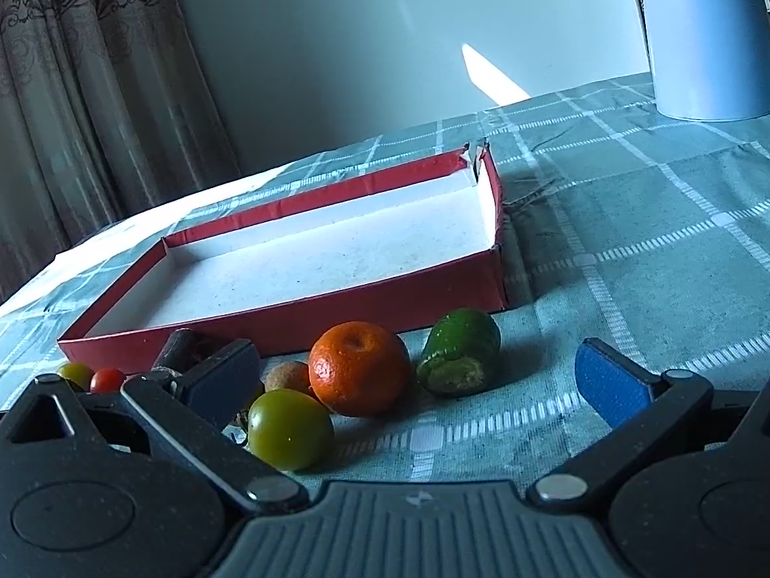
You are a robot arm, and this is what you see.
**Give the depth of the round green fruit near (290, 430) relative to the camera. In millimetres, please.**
171 mm

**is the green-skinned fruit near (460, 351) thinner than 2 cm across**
no

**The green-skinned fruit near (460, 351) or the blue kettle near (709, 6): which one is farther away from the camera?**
the blue kettle

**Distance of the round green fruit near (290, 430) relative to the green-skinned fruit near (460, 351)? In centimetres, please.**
7.3 cm

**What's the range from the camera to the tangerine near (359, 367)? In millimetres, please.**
190 mm

